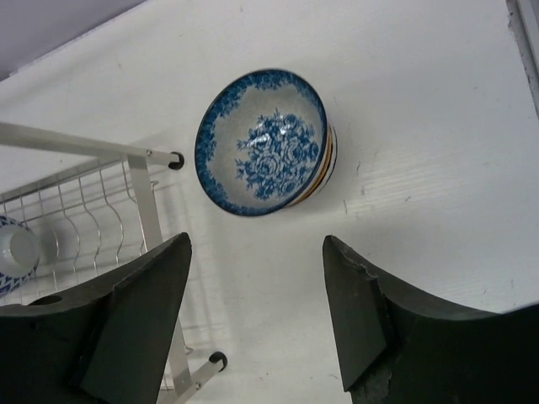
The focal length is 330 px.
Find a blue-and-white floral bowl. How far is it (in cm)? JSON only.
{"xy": [266, 143], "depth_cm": 30.3}
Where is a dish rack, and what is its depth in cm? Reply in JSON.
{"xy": [90, 212], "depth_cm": 48.6}
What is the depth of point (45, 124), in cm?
51.8
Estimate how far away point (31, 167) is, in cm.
53.0
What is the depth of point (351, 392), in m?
0.101
